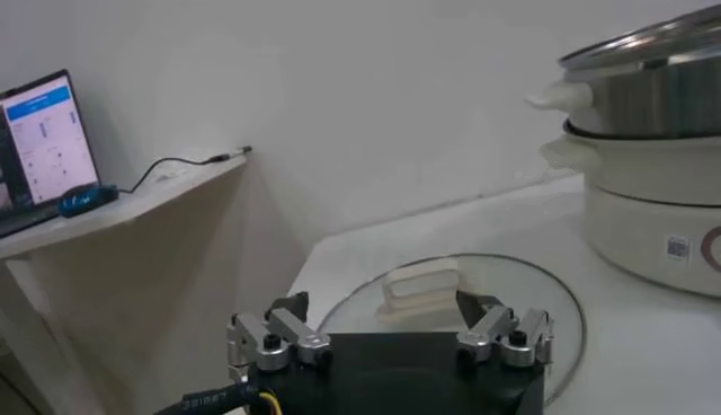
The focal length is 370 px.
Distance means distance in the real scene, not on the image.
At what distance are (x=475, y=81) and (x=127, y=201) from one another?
1.874ft

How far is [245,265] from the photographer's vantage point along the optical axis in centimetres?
80.4

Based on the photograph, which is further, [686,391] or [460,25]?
[460,25]

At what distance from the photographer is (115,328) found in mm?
894

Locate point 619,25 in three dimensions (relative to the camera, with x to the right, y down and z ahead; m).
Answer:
(0.412, -0.300, 0.587)

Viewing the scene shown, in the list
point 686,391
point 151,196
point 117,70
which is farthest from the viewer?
point 117,70

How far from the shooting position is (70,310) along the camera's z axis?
35.03 inches

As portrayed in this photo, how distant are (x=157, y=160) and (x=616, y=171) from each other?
2.454 feet

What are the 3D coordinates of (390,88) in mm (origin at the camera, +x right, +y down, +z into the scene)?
(53, -221, 657)

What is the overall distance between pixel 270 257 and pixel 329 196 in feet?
0.623

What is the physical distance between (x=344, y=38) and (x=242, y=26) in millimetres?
180

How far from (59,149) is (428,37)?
28.24 inches

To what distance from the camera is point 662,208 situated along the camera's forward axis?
30.4cm

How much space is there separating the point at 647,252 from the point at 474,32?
445mm

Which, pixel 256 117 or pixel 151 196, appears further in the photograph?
pixel 256 117

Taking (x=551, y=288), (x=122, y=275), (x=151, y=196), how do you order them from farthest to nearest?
(x=122, y=275)
(x=151, y=196)
(x=551, y=288)

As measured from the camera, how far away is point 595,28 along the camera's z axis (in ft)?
1.946

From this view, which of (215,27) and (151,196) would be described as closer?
(151,196)

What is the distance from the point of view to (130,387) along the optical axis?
3.144 feet

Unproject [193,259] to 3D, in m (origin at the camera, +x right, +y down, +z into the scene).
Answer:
(-0.366, 0.101, 0.810)

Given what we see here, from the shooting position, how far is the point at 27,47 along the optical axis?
2.296 ft

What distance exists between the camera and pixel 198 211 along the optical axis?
0.771m

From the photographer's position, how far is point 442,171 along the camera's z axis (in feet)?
2.295
